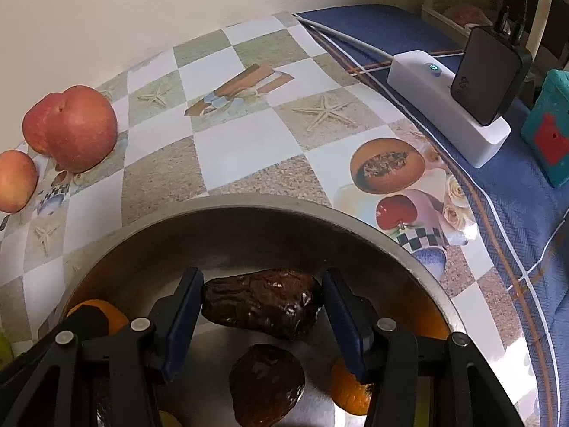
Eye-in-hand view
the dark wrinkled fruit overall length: 2.0 in.
